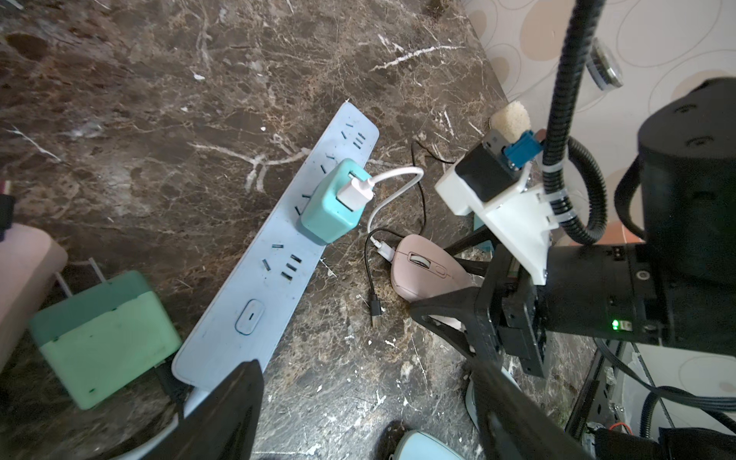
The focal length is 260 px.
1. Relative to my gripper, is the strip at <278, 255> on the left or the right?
left
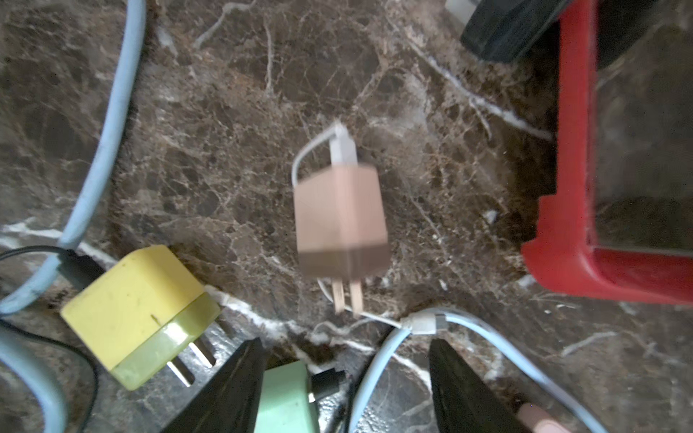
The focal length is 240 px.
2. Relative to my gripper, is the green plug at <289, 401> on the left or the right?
left
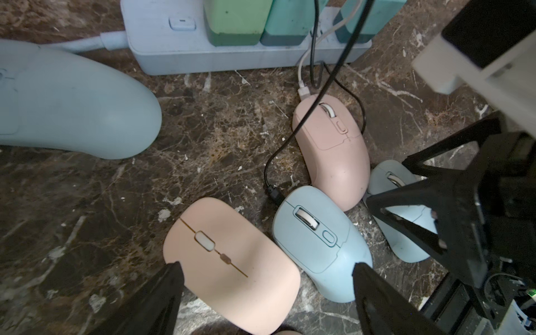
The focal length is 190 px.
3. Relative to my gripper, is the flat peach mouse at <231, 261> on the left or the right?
left
